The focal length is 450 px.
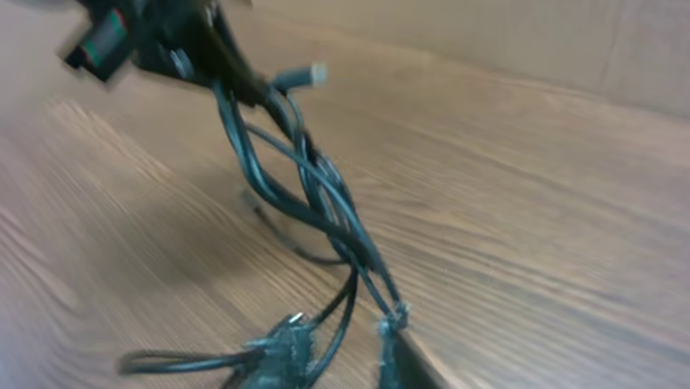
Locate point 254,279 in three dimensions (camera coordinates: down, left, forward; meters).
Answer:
(0.078, 0.083, 0.418)

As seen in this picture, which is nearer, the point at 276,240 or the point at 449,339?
the point at 449,339

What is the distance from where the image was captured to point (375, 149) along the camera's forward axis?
0.517 metres

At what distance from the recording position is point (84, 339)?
40.6 cm

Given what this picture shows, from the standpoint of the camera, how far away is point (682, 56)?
437 mm

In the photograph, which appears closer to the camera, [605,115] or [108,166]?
[605,115]

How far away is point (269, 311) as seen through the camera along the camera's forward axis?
1.286 ft

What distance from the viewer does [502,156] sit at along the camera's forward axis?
0.474 metres

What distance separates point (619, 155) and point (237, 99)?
14.98 inches

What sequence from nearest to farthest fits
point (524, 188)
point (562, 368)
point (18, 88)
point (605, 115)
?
point (562, 368) → point (524, 188) → point (605, 115) → point (18, 88)

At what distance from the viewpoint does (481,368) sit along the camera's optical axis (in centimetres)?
32.7

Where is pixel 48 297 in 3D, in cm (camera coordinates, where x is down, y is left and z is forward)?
(10.2, 29.2, 44.9)

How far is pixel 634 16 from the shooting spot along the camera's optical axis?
0.444 m

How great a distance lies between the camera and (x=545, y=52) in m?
0.533

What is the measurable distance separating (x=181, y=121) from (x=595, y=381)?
22.29 inches

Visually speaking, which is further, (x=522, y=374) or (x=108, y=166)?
(x=108, y=166)

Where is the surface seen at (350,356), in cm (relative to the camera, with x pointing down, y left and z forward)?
(12.4, -0.4, 35.1)

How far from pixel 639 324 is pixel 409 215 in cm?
20.4

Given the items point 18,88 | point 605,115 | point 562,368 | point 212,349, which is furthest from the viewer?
point 18,88

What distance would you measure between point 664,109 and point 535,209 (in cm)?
20.9

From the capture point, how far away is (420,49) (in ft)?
2.175

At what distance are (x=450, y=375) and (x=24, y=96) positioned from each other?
2.578 ft

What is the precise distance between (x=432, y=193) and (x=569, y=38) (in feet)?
0.809
